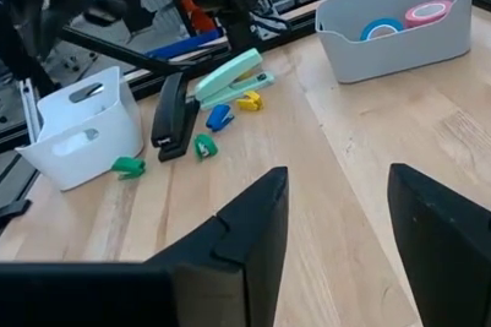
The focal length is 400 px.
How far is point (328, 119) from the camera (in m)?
0.474
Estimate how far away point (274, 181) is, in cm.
9.2
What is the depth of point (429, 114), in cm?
42.1
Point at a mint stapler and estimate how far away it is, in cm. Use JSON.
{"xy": [228, 83], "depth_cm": 59.2}
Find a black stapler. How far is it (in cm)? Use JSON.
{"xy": [176, 109], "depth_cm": 54.0}
